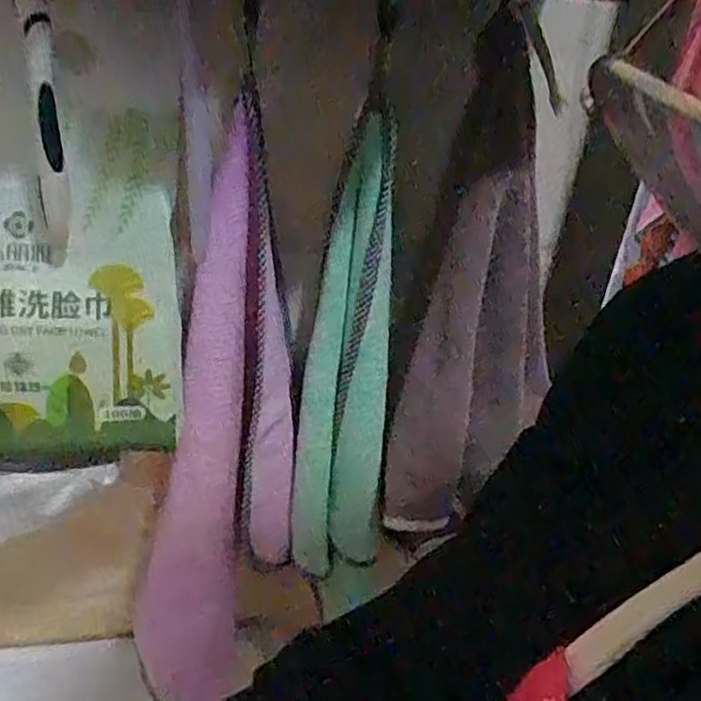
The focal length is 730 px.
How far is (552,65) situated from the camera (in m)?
0.39

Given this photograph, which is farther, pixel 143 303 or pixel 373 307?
pixel 373 307

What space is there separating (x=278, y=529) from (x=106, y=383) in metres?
0.18

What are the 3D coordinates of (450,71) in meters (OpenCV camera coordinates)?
(0.053, -0.148, 0.385)

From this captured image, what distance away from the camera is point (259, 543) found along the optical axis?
492 mm

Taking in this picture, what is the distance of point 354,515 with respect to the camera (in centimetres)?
50.3

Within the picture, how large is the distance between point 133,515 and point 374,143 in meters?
0.33

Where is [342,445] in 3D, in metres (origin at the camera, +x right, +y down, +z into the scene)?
(-0.005, 0.063, 0.481)

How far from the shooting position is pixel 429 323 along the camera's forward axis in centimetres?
42.7

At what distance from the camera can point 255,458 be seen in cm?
46.9

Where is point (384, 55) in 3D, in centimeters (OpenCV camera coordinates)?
(1.8, -15.4, 37.9)

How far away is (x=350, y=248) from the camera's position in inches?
16.58

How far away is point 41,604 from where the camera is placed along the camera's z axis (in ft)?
1.91

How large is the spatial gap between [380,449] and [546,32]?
26.8 cm

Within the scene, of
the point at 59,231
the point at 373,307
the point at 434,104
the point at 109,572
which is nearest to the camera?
the point at 59,231

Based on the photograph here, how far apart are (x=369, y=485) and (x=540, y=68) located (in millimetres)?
281

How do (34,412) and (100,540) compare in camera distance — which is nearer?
(34,412)

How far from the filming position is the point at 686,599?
0.680 ft

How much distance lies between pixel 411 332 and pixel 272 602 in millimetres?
217

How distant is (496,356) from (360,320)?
83 mm

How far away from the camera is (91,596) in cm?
58.3

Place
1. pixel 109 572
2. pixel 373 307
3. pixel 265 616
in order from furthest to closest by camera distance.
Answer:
1. pixel 109 572
2. pixel 265 616
3. pixel 373 307

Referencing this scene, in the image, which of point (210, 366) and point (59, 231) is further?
point (210, 366)
